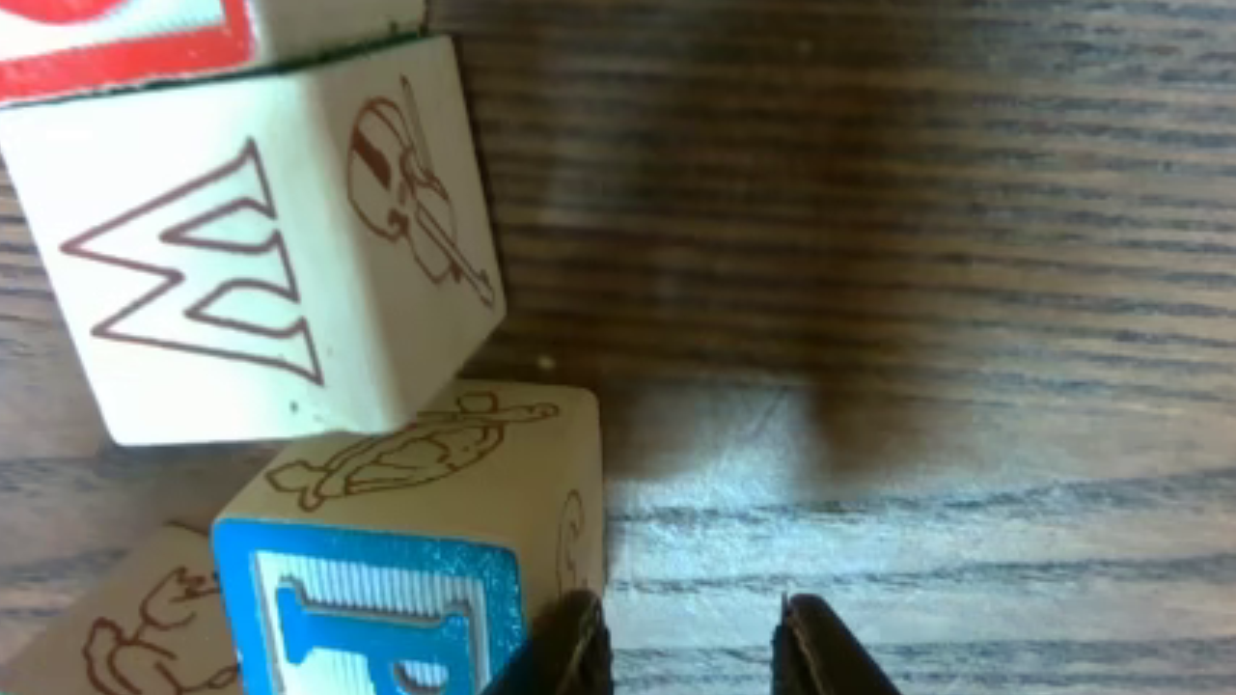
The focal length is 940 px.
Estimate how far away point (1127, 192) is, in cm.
9.3
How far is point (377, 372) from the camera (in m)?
0.078
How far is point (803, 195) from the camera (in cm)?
9.8
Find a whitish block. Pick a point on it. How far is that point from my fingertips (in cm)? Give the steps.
Where the fingertips would meet: pixel (684, 644), depth ≈ 9.5 cm
Whitish block: pixel (261, 215), depth ≈ 7.3 cm
Forward = object depth - fingertip depth = 7.3 - 9.5 = -2.2 cm
Right of the fingertips ≈ -3.3 cm
Down from the fingertips ≈ -4.1 cm
Straight-line distance = sqrt(forward^2 + right^2 + down^2) = sqrt((-2.2)^2 + (-3.3)^2 + (-4.1)^2) = 5.7 cm
